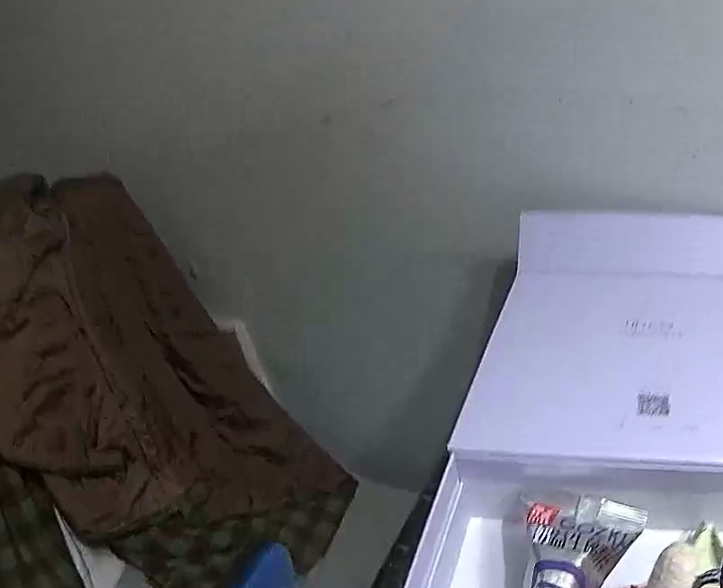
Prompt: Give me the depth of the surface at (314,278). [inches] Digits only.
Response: 27.3

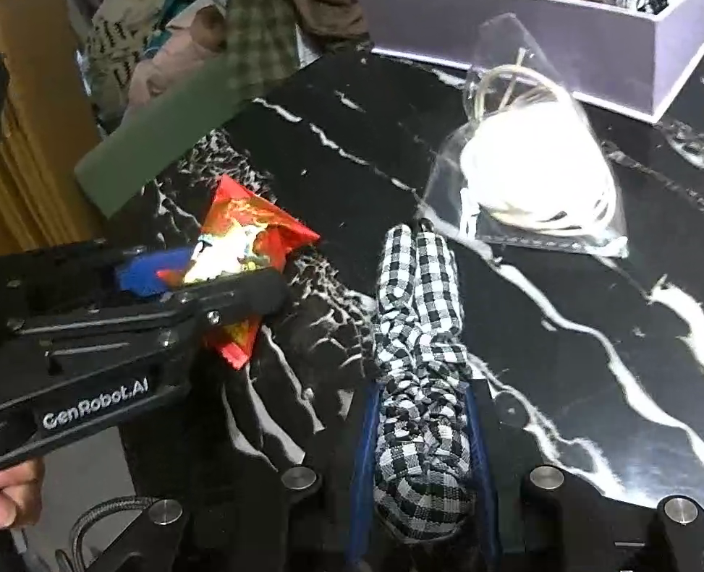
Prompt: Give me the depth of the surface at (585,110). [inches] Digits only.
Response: 7.7

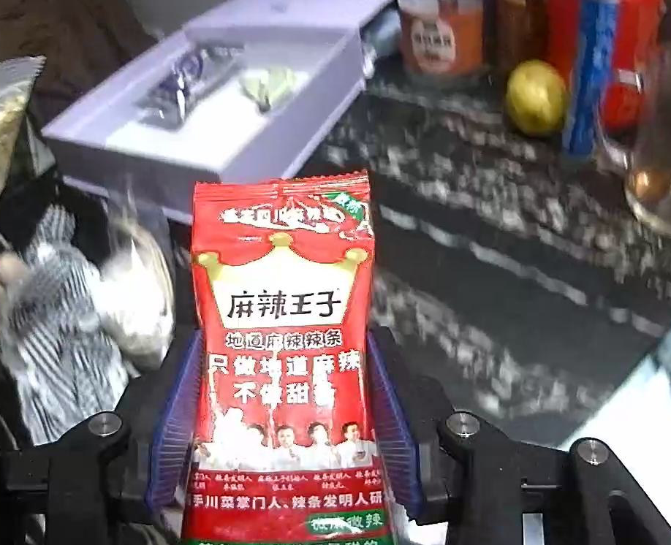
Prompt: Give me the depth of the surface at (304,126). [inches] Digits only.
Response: 13.2

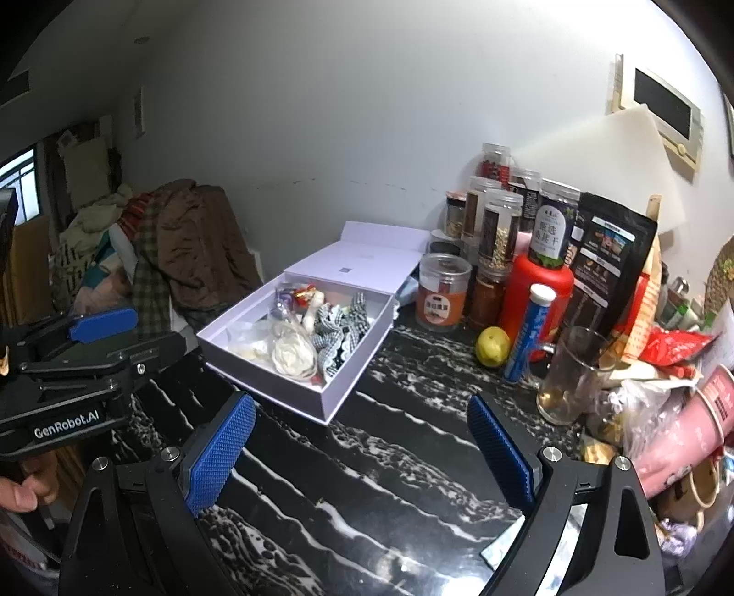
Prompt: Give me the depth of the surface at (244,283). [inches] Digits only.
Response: 38.0

